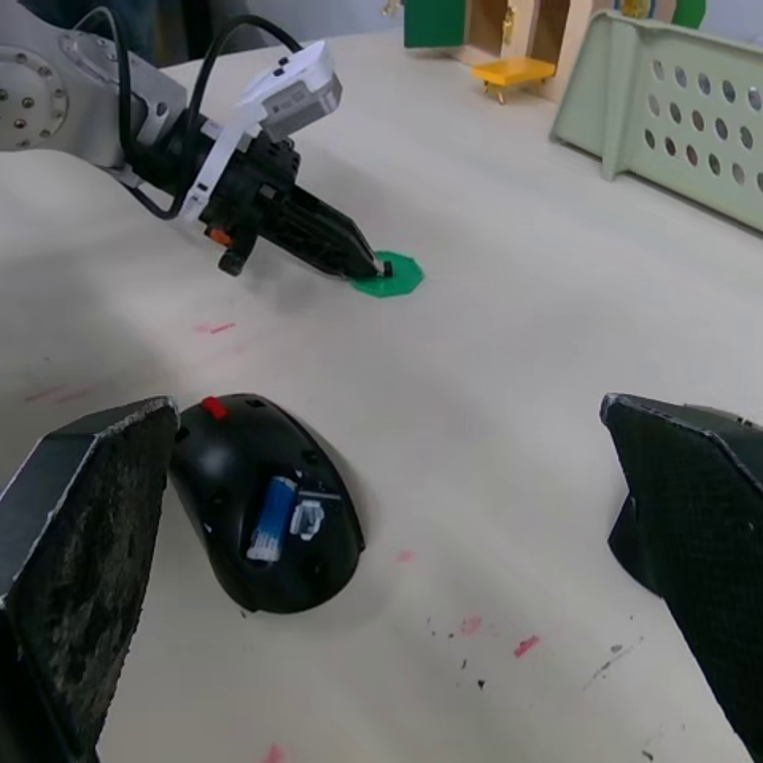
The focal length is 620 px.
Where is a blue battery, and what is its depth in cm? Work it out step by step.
Pixel: (275, 517)
Edge pixels: (261, 562), (286, 478)
Apparent size = √((286 - 261)² + (562 - 478)²) = 88 px
Real size ≈ 3.2 cm
Distance from the camera = focal length · real size / apparent size = 620 · 3.2 / 88 = 22.5 cm
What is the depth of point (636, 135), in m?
0.482
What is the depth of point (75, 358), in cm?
33.1
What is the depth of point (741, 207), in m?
0.430
